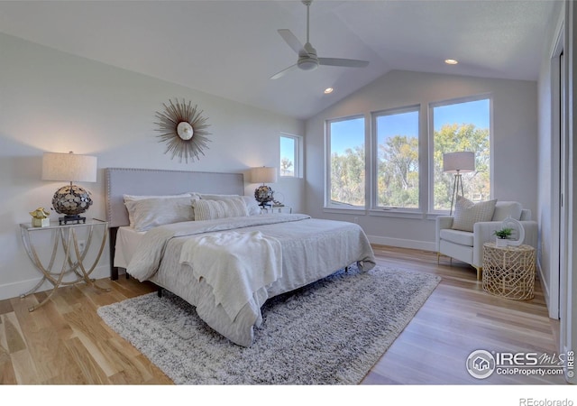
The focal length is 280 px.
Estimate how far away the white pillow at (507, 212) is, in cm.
338.7
